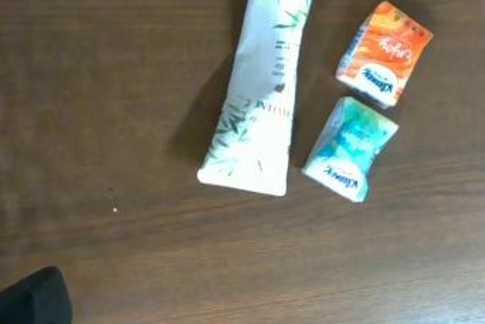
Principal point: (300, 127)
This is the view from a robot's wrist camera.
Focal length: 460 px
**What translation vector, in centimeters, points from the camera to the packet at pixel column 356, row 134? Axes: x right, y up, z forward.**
(4.5, -0.5, 36.5)

